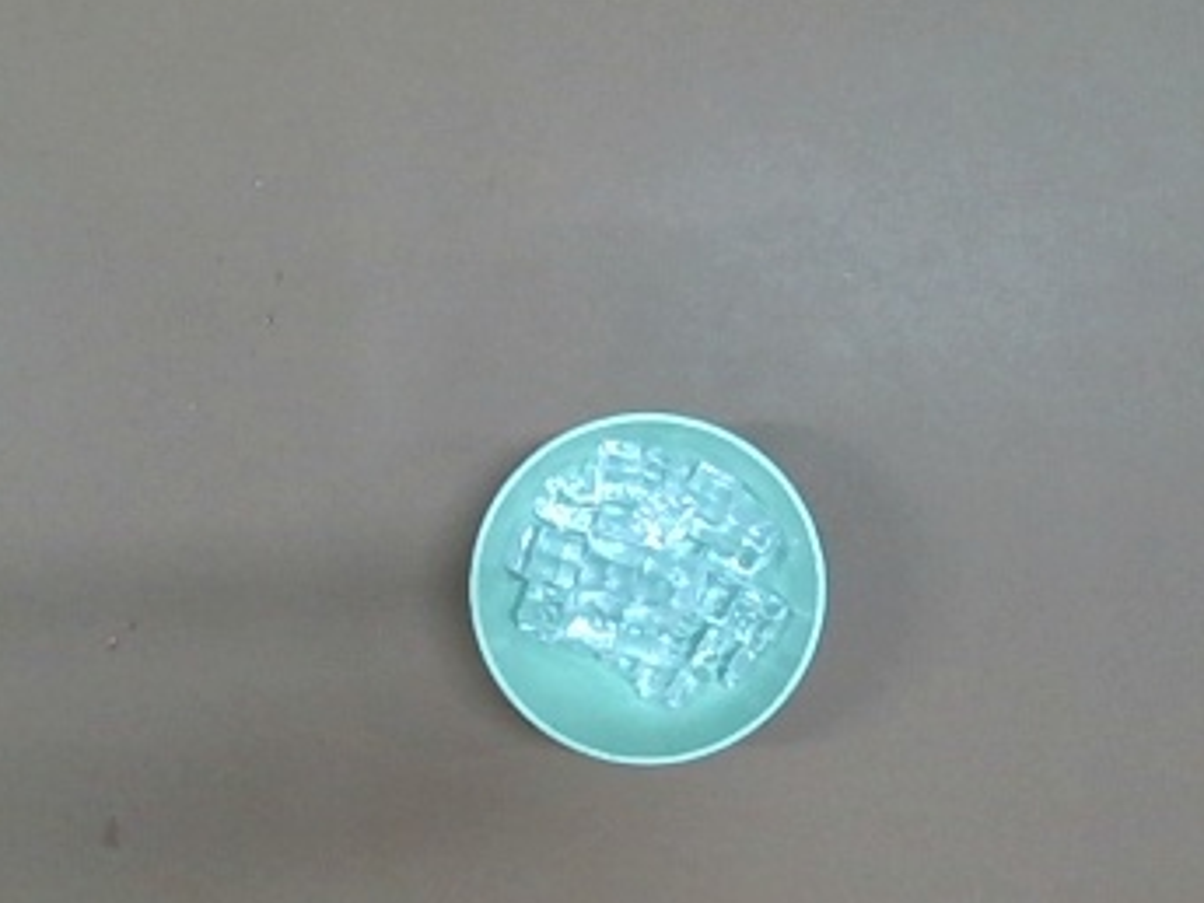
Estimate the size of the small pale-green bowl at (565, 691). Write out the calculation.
Real size: about 13.7 cm
Edges: (470, 589), (824, 589)
Size in the image = 824 - 470 = 354 px
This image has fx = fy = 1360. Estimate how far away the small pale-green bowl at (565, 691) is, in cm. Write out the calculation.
Depth = focal length * real size / size in the image = 1360 * 13.7 / 354 = 52.6 cm
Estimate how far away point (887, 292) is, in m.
0.543
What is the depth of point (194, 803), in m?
0.587
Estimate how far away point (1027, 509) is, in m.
0.554
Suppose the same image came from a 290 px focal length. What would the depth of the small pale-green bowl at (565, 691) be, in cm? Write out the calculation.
Depth = focal length * real size / size in the image = 290 * 13.7 / 354 = 11.2 cm
